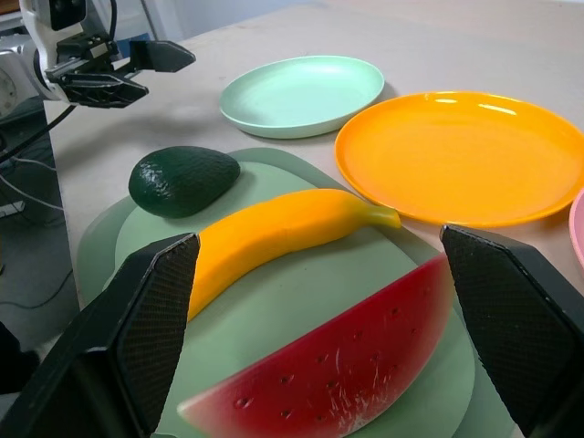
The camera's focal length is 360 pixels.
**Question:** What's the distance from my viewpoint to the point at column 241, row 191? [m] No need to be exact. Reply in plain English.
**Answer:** About 0.31 m from the camera.

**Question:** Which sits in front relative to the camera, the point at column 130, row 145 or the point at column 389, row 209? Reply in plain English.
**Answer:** Pretty sure it's the point at column 389, row 209.

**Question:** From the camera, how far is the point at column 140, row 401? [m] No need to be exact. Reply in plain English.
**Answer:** Around 0.06 m.

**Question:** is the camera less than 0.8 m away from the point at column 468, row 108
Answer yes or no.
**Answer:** yes

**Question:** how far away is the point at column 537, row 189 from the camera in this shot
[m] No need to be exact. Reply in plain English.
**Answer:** Roughly 0.26 m from the viewpoint.

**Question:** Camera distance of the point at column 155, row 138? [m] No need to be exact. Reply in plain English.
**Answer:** Roughly 0.41 m.

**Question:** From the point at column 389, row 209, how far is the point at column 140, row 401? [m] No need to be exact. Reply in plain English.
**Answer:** Approximately 0.20 m.

